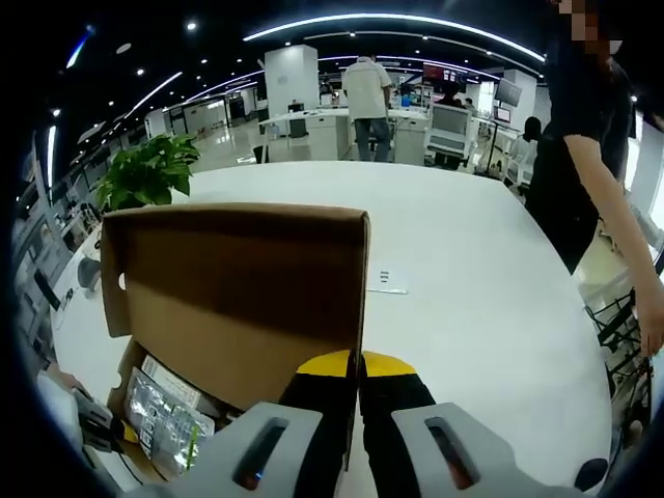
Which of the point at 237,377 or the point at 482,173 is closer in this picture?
the point at 237,377

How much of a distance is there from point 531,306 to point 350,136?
330.5 cm

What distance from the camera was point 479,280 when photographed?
351 mm

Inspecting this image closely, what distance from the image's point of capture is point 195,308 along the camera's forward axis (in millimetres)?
167

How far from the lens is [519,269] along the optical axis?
363 mm

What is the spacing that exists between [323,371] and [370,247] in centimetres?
35.3

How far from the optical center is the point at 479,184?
688 millimetres

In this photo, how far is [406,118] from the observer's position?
2338 mm

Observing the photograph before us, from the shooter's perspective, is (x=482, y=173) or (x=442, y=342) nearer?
(x=442, y=342)

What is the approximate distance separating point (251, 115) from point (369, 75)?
192.82 inches

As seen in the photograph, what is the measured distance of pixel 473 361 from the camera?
9.54 inches

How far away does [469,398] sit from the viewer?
202mm

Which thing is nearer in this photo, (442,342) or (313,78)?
(442,342)

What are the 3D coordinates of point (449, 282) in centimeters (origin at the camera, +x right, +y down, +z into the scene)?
(17.7, 5.1, 35.2)

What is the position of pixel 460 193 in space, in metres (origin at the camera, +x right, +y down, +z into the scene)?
(0.354, -0.190, 0.612)

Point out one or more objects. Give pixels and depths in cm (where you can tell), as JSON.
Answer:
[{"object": "brown cardboard lid", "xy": [240, 292]}, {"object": "table", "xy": [466, 280], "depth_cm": 35.4}, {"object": "potted green plant", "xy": [151, 171]}, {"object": "pouch", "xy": [160, 420]}]

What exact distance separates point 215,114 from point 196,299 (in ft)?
23.702

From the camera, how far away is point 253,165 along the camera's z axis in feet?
2.928
